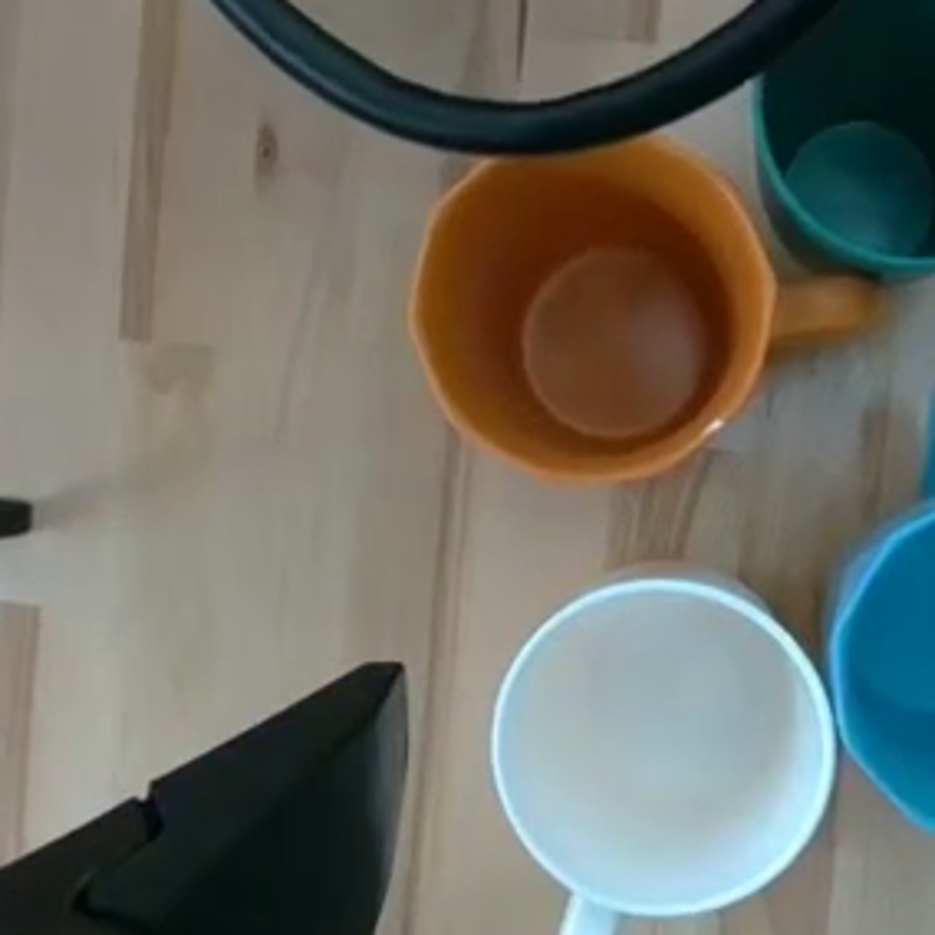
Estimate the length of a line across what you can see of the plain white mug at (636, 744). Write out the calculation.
Actual span: about 8.5 cm
Endpoints: (557, 612), (732, 902)
Apparent span = sqrt((732 - 557)^2 + (902 - 612)^2) = 339 px
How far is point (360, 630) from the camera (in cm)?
36.5
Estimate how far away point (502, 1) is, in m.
0.35
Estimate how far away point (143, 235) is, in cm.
36.3
